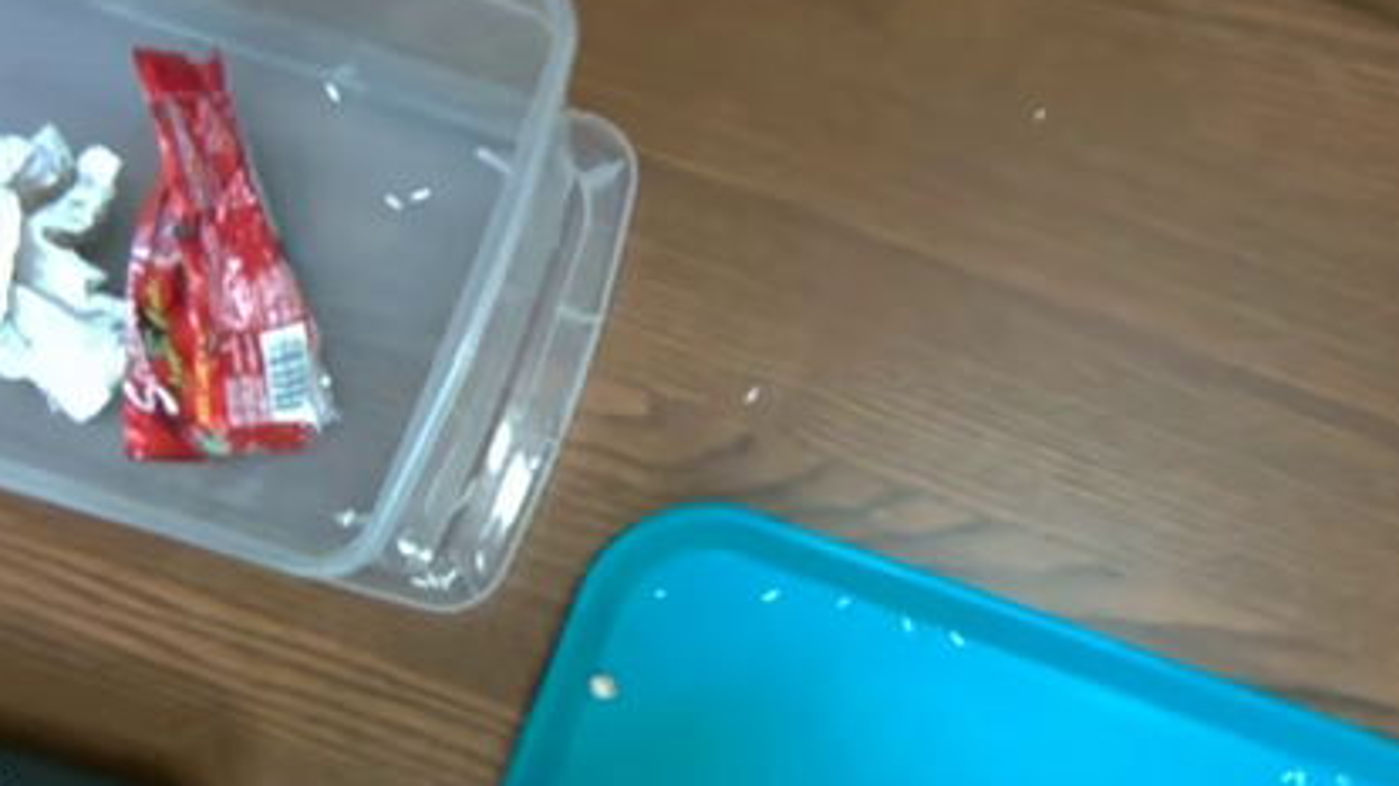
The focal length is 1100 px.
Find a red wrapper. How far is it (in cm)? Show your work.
Position in the image: (220, 389)
Edges: (227, 89), (227, 453)
Apparent span = 453 - 89 = 364 px
Physical span ≈ 12.1 cm
Depth = focal length × physical span / apparent span = 1100 × 12.1 / 364 = 36.6 cm
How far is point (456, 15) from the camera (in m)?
0.333
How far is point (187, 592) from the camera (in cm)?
38.3
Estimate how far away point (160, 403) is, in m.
0.362
